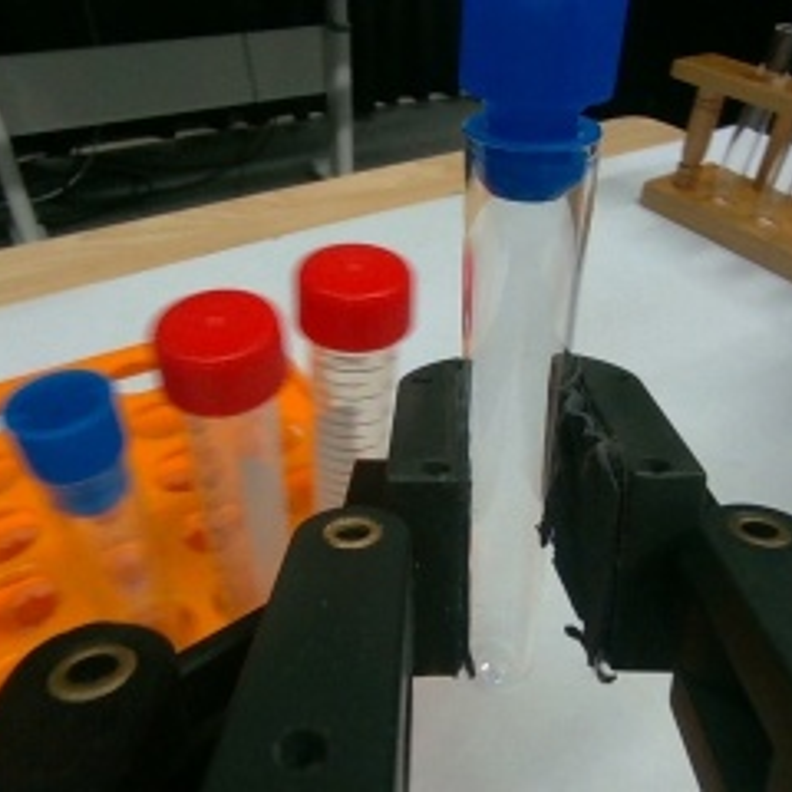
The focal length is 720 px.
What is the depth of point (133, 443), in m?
0.193
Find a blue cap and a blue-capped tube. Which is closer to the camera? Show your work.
Blue cap: at (57, 410), depth ≈ 10.6 cm
Blue-capped tube: at (539, 54), depth ≈ 5.4 cm
Compare the depths: 5.4 < 10.6
Closer to the camera: blue-capped tube
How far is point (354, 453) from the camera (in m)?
0.142
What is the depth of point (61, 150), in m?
1.862
